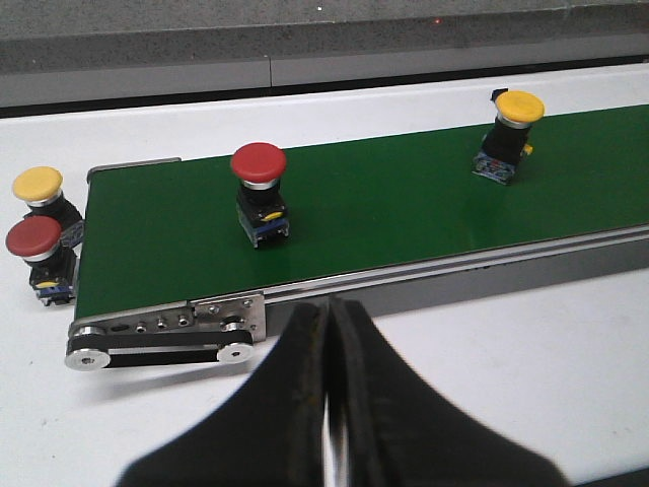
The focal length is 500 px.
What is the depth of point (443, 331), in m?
0.421
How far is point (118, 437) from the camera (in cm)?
35.5
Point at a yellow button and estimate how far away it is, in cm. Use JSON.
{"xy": [39, 183], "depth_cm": 41.8}
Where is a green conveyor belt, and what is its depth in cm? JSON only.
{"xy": [381, 202], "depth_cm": 42.4}
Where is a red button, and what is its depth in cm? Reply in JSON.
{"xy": [260, 161], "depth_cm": 33.4}
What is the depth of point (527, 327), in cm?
42.6
